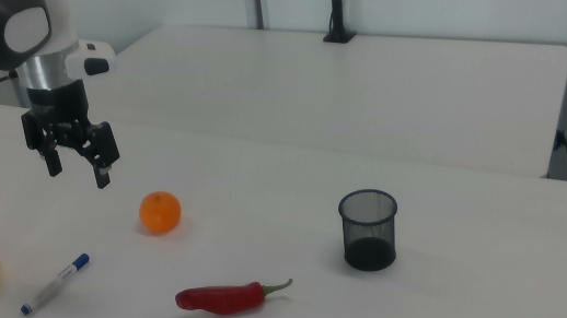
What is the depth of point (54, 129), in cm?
94.7
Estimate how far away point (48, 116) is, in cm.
90.3
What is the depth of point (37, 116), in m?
0.914
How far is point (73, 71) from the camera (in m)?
0.877
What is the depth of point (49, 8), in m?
0.826
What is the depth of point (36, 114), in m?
0.913
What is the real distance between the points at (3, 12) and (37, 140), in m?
0.288
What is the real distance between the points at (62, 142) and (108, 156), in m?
0.075
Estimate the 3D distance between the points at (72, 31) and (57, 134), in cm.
15.9
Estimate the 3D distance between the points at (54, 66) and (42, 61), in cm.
1.6
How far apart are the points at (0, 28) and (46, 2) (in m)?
0.092
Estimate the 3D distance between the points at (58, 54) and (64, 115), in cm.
8.9
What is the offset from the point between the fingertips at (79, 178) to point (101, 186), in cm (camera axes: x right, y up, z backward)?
4.0, -1.1, 3.0
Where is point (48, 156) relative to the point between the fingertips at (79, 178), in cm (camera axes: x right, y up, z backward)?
-4.5, 3.3, 0.6
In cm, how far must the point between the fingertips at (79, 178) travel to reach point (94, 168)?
5.9
